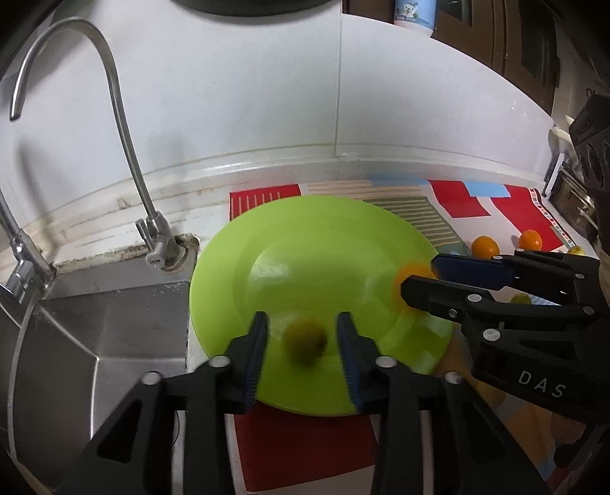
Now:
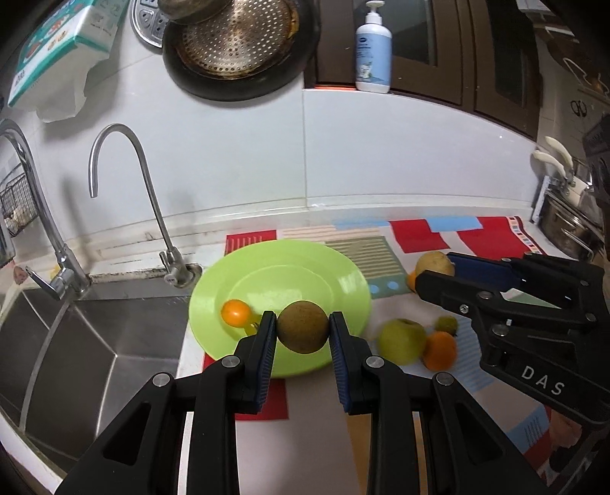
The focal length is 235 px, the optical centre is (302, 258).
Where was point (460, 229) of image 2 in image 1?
[493, 195]
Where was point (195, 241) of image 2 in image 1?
[185, 204]
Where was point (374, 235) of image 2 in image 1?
[416, 194]
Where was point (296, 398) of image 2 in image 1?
hidden
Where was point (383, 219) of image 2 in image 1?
[422, 177]
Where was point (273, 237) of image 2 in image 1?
[296, 193]
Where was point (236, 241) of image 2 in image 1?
[245, 200]
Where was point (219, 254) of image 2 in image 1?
[221, 220]
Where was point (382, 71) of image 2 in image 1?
[427, 13]
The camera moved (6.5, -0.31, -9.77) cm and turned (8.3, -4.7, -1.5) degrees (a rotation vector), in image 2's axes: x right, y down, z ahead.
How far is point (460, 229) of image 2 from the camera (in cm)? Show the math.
In image 1: (493, 195)
Lens distortion: too large to triangulate
Depth ~ 40.8 cm
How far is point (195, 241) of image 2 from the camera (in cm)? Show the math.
In image 1: (185, 204)
Lens distortion: too large to triangulate
Depth ~ 39.9 cm
